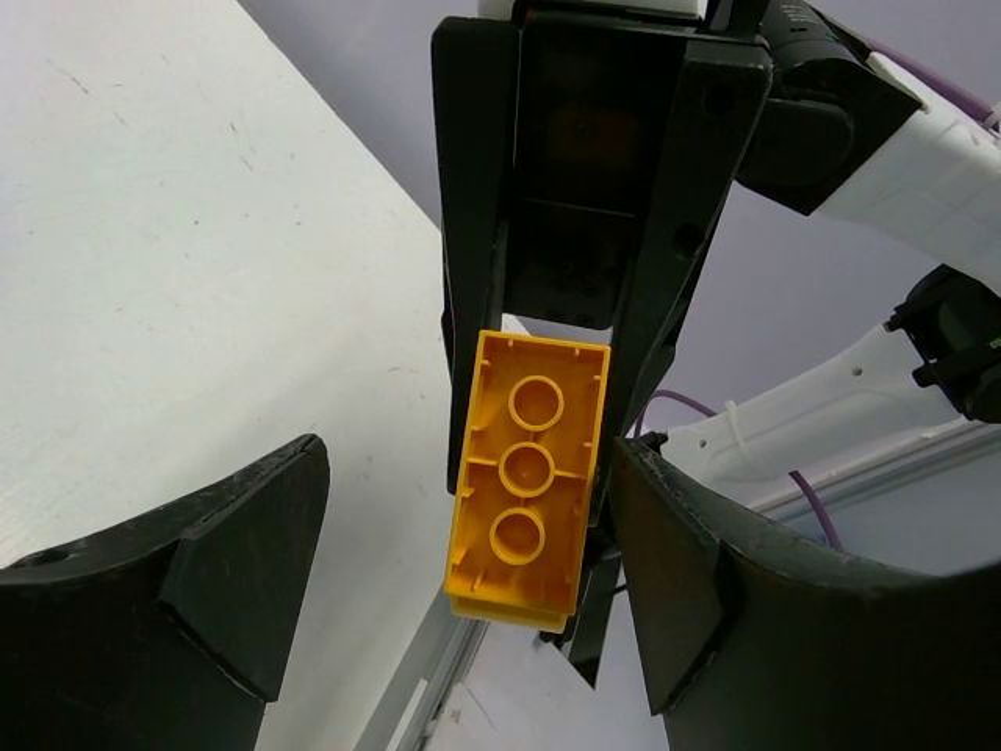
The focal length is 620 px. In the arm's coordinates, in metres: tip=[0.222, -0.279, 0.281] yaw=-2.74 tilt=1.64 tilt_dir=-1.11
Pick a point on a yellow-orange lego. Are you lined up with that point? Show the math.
Yellow-orange lego: at (537, 399)
Where the gripper would land if lowered vertically: (466, 450)
Offset right in the image: about 0.007 m
Offset up in the image: about 0.009 m
Image right, in the arm's axes = (cos(yaw), sin(yaw)) = (cos(-2.74), sin(-2.74)) = (-0.920, -0.391)
Image up, in the arm's axes = (-sin(yaw), cos(yaw)) = (0.391, -0.920)
Move = offset right * image right + offset up * image up = 0.007 * (-0.920, -0.391) + 0.009 * (0.391, -0.920) = (-0.003, -0.011) m
New position = tip + move = (0.222, -0.279) + (-0.003, -0.011) = (0.219, -0.290) m
Length of the move = sqrt((-0.003)^2 + (-0.011)^2) = 0.011 m
Lined up (within 0.02 m)? 0.011 < 0.02, so yes
